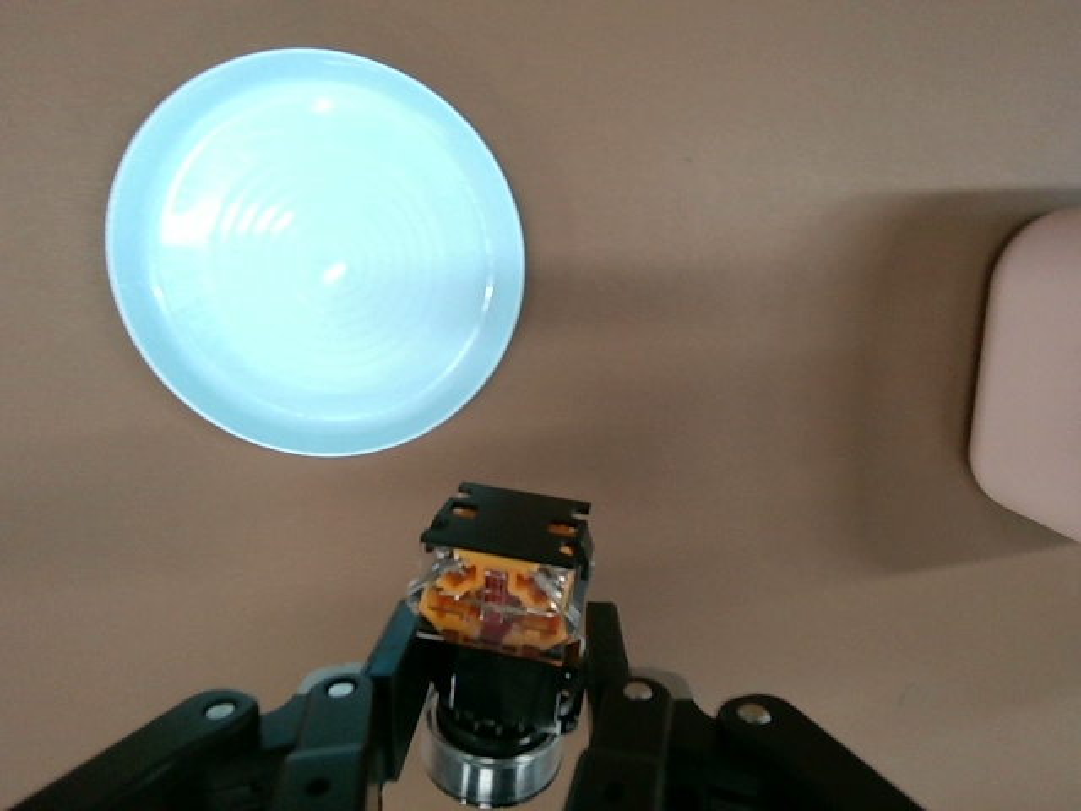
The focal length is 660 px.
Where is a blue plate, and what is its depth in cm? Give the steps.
Pixel: (316, 254)
Endpoints: (107, 252), (522, 252)
Size in the image = 522 − 107 = 415 px
Actual size ≈ 18.6 cm
Distance from the camera = focal length × actual size ÷ size in the image = 660 × 18.6 ÷ 415 = 29.6 cm
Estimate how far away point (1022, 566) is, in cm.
48.9
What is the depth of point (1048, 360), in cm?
37.0
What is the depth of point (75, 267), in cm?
29.5
